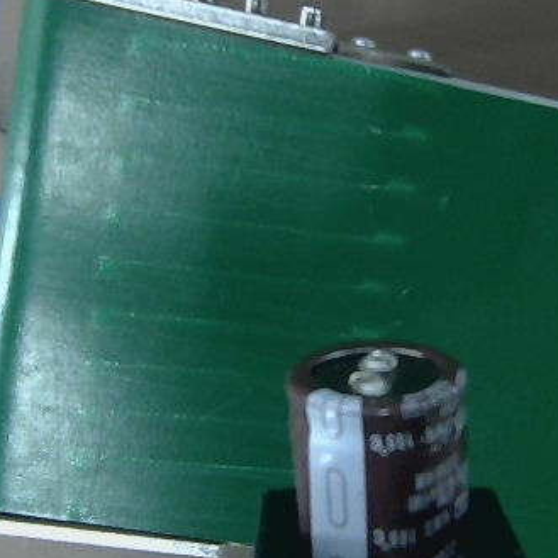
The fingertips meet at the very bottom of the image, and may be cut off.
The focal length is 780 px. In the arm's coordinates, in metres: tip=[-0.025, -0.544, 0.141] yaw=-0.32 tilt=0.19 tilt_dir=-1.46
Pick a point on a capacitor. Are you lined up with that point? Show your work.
Capacitor: pixel (382, 475)
Going straight down, the gripper lands at: (375, 538)
Gap right in the image: about -0.003 m
Gap up in the image: about 0.028 m
Image right, in the arm's axes = (cos(yaw), sin(yaw)) = (cos(-0.32), sin(-0.32)) = (0.949, -0.315)
Image up, in the arm's axes = (-sin(yaw), cos(yaw)) = (0.315, 0.949)
Move = gap right * image right + gap up * image up = -0.003 * (0.949, -0.315) + 0.028 * (0.315, 0.949) = (0.006, 0.028) m
Target = tip + move = (-0.025, -0.544) + (0.006, 0.028) = (-0.019, -0.516) m
Distance to move = sqrt(0.006^2 + 0.028^2) = 0.029 m
Lined up (within 0.02 m)? 0.029 >= 0.02, so no
